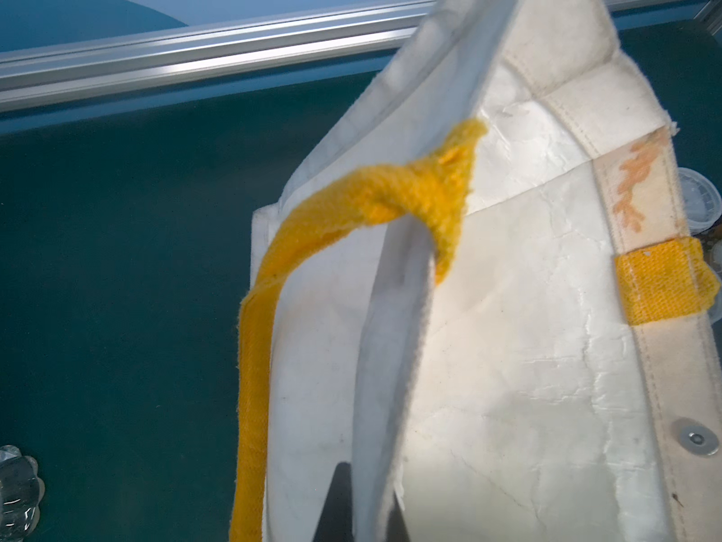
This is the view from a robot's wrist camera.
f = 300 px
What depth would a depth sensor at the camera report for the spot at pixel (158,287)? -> roughly 30.2 centimetres
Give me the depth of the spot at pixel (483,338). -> roughly 22.7 centimetres
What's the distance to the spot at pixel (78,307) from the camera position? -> roughly 28.8 centimetres
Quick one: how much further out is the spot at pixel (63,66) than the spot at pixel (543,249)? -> roughly 7.6 centimetres
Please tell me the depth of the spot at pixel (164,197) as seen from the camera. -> roughly 33.6 centimetres
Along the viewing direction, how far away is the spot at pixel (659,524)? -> roughly 19.2 centimetres
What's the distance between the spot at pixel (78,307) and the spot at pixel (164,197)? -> roughly 13.2 centimetres
